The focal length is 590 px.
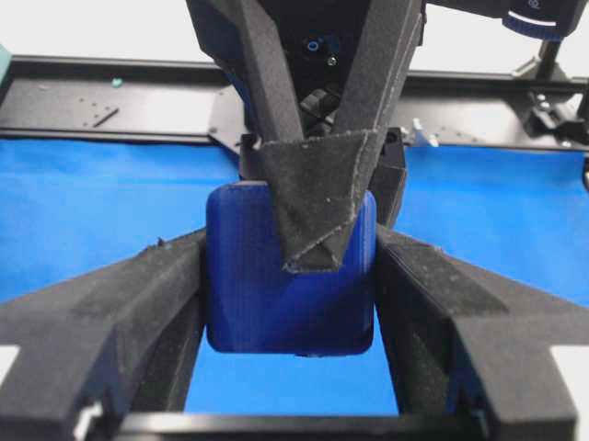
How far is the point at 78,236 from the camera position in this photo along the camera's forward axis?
0.548 m

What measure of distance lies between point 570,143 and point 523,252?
20.8cm

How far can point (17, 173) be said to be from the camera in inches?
24.12

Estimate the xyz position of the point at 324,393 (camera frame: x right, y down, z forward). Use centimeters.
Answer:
(3.0, 13.2, 43.4)

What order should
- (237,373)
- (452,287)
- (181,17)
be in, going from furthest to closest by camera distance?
(181,17), (237,373), (452,287)

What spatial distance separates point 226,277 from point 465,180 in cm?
50.5

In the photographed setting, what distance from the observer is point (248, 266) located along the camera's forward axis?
0.156 meters

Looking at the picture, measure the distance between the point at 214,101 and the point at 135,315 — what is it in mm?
597

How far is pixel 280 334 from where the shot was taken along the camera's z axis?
0.511ft

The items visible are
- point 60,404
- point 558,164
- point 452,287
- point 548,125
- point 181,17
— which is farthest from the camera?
point 181,17

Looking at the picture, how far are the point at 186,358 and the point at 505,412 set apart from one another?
3.31 inches

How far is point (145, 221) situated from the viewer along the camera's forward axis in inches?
22.25

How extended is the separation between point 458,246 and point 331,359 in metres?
0.178

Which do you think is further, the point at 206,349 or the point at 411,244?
the point at 206,349

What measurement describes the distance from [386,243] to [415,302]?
0.087 feet

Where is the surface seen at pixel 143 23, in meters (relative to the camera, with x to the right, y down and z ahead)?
(-0.218, -0.299, 0.904)

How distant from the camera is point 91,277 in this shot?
0.378ft

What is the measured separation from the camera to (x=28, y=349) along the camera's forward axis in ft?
0.295

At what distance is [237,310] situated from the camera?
0.156m

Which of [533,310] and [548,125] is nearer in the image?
[533,310]

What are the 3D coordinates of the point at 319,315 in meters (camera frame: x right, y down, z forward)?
(0.009, 0.026, 0.154)

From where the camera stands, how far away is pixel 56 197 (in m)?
0.587

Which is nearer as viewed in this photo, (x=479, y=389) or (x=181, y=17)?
(x=479, y=389)
